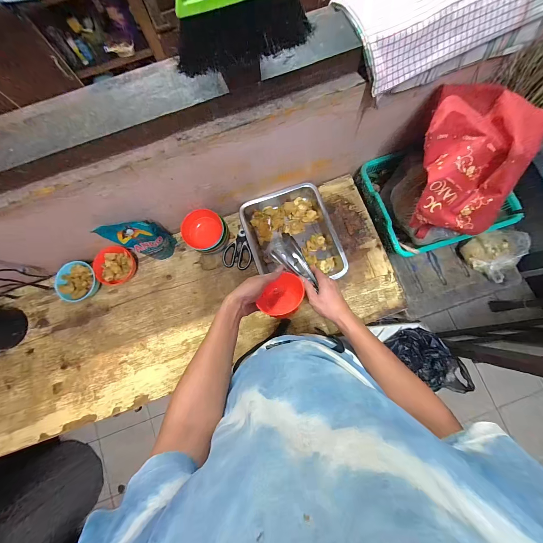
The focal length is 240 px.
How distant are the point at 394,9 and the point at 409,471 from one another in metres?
0.624

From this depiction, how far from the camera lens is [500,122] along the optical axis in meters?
0.491

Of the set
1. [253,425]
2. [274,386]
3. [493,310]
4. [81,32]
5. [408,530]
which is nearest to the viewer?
[408,530]

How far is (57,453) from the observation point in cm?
109.0

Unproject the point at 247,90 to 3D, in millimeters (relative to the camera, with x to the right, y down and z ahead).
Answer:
(-41, -300, 406)

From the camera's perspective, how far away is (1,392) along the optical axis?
67.0 centimetres

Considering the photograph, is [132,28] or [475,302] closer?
[132,28]

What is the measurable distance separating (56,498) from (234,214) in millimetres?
1407

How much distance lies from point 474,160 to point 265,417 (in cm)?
58.0

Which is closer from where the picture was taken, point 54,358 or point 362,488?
point 362,488

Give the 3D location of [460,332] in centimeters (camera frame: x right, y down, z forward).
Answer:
(109.2, 35.1, 141.6)

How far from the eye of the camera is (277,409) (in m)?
0.283

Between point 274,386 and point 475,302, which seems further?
point 475,302

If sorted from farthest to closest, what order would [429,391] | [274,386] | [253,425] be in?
[429,391]
[274,386]
[253,425]

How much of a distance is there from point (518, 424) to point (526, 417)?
6.1cm

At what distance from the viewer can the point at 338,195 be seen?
76.4 centimetres

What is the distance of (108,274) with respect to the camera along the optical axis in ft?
2.283

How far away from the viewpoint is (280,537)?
0.506 ft

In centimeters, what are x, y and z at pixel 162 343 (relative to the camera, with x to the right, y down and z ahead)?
(-31.2, 20.5, 69.8)

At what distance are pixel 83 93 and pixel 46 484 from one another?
1.466m

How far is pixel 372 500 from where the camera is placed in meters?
0.172

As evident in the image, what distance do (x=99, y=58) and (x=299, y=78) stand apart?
1410 millimetres

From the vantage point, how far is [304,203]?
2.406 ft
